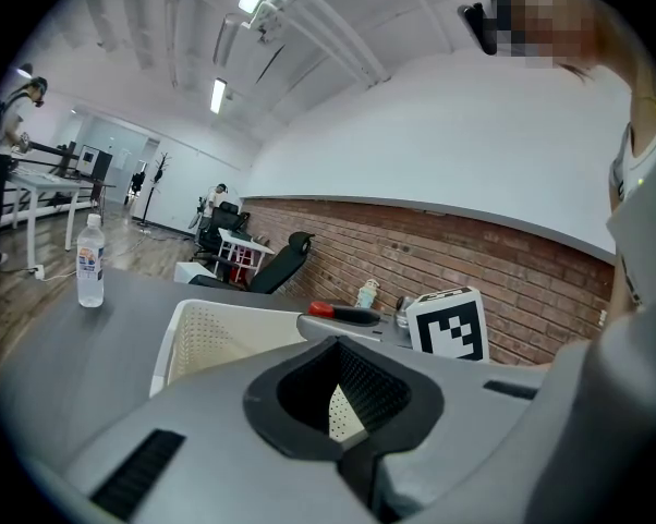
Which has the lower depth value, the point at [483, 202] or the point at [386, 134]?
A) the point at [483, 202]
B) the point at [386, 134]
A)
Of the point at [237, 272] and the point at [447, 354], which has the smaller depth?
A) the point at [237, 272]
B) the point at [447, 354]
B)
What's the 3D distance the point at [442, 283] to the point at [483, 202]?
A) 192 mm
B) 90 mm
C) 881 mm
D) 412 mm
D)
